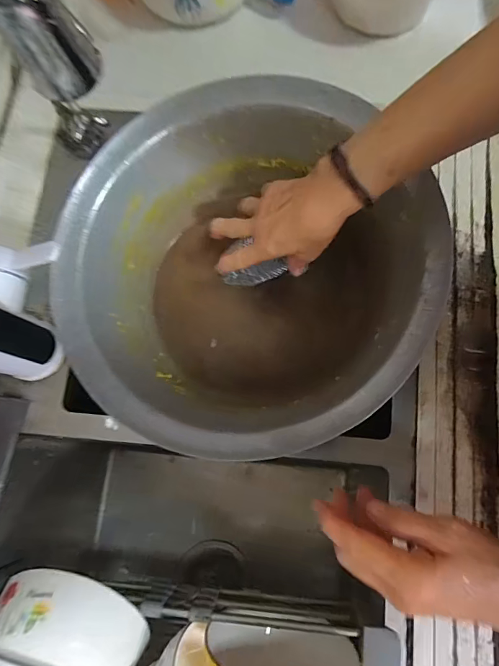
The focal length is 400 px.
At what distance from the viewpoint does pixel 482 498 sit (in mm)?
349

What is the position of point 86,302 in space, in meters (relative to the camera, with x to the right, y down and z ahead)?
(-0.168, -0.031, 0.448)

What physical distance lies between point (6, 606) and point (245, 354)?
0.33 meters

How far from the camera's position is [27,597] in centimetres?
34.1

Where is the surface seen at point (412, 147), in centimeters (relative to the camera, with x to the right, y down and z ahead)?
(12.7, -14.1, 30.5)

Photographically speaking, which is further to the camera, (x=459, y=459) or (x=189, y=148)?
(x=189, y=148)

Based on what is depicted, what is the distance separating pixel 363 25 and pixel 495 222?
28.8 centimetres

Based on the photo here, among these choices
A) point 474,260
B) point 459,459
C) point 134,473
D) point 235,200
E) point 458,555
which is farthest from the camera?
point 134,473

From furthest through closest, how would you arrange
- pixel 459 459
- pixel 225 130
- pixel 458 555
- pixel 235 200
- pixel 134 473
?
pixel 134 473, pixel 235 200, pixel 225 130, pixel 459 459, pixel 458 555

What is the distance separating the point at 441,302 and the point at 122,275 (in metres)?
0.35

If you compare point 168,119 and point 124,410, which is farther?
point 168,119

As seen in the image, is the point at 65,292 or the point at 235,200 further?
the point at 235,200

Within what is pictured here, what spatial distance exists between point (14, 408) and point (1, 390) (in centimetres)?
2.6

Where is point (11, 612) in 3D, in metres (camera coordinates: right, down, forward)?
(-0.190, 0.228, 0.335)

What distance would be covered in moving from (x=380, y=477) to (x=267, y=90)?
41.5 cm

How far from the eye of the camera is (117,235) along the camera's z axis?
484mm

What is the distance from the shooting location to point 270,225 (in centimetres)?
38.7

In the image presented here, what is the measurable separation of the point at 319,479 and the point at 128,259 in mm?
401

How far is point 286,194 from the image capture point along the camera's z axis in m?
0.38

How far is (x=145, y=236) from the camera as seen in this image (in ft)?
1.68

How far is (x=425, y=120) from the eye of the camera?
29.2 centimetres

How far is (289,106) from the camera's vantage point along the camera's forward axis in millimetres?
442

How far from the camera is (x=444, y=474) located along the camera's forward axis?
1.183 ft
